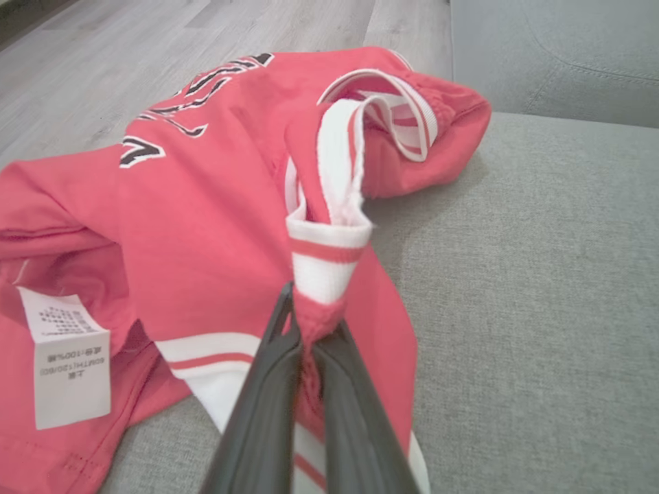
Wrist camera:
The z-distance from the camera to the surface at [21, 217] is 125 mm.
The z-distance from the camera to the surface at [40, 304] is 121 mm.
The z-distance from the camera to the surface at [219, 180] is 125 mm.
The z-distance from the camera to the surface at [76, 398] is 115 mm.
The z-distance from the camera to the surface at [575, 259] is 177 mm.
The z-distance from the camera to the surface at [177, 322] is 116 mm.
